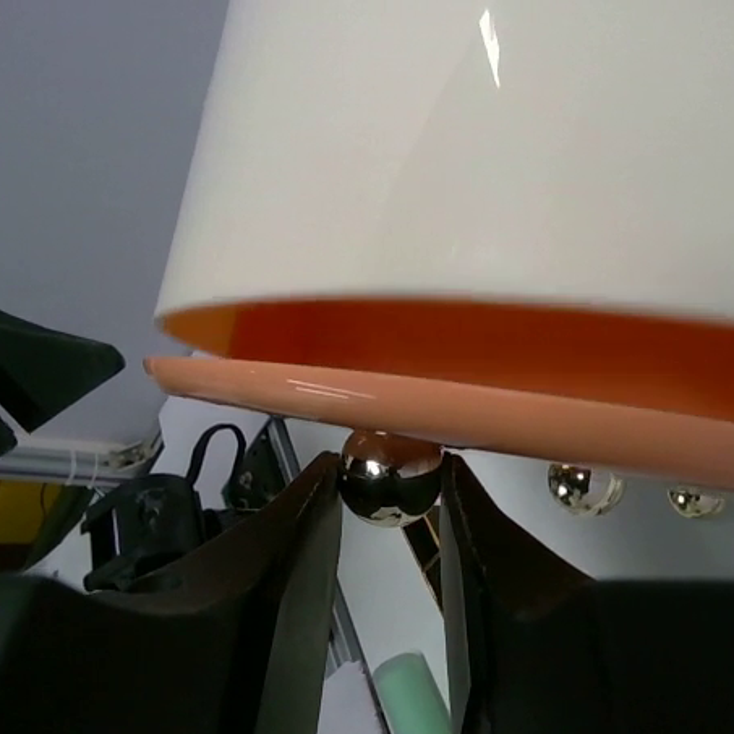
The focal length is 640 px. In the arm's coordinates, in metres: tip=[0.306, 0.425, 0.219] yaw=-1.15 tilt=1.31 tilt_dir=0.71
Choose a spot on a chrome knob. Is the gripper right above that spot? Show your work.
Chrome knob: at (389, 470)
Going straight down, the gripper lands at: (731, 529)
Offset right in the image: about 0.016 m, after correcting for the viewing angle (in raw pixels, the point is left of the landing spot)
Offset up in the image: about -0.005 m, after correcting for the viewing angle (in raw pixels, the point is above the landing spot)
Image right, in the arm's axes = (cos(yaw), sin(yaw)) = (cos(-1.15), sin(-1.15)) = (0.408, -0.913)
Image up, in the arm's axes = (-sin(yaw), cos(yaw)) = (0.913, 0.408)
Move = offset right * image right + offset up * image up = 0.016 * (0.408, -0.913) + (-0.005) * (0.913, 0.408) = (0.002, -0.017) m
New position = tip + move = (0.306, 0.425) + (0.002, -0.017) = (0.308, 0.408) m
Distance to move = sqrt(0.002^2 + (-0.017)^2) = 0.017 m
Lined up (within 0.02 m)? 0.017 < 0.02, so yes
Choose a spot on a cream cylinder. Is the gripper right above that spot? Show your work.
Cream cylinder: at (582, 161)
Going straight down, the gripper lands at: (731, 529)
Offset right in the image: about 0.081 m, after correcting for the viewing angle (in raw pixels, the point is left of the landing spot)
Offset up in the image: about 0.017 m
Image right, in the arm's axes = (cos(yaw), sin(yaw)) = (cos(-1.15), sin(-1.15)) = (0.408, -0.913)
Image up, in the arm's axes = (-sin(yaw), cos(yaw)) = (0.913, 0.408)
Move = offset right * image right + offset up * image up = 0.081 * (0.408, -0.913) + 0.017 * (0.913, 0.408) = (0.049, -0.067) m
New position = tip + move = (0.306, 0.425) + (0.049, -0.067) = (0.355, 0.358) m
Distance to move = sqrt(0.049^2 + (-0.067)^2) = 0.083 m
Lined up (within 0.02 m)? 0.083 >= 0.02, so no
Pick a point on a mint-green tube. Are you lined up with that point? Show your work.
Mint-green tube: at (417, 713)
Going straight down, the gripper lands at: (731, 529)
Offset right in the image: about -0.184 m
Offset up in the image: about -0.096 m
Image right, in the arm's axes = (cos(yaw), sin(yaw)) = (cos(-1.15), sin(-1.15)) = (0.408, -0.913)
Image up, in the arm's axes = (-sin(yaw), cos(yaw)) = (0.913, 0.408)
Move = offset right * image right + offset up * image up = -0.184 * (0.408, -0.913) + (-0.096) * (0.913, 0.408) = (-0.163, 0.129) m
New position = tip + move = (0.306, 0.425) + (-0.163, 0.129) = (0.143, 0.554) m
Distance to move = sqrt((-0.163)^2 + 0.129^2) = 0.208 m
Lined up (within 0.02 m)? 0.208 >= 0.02, so no
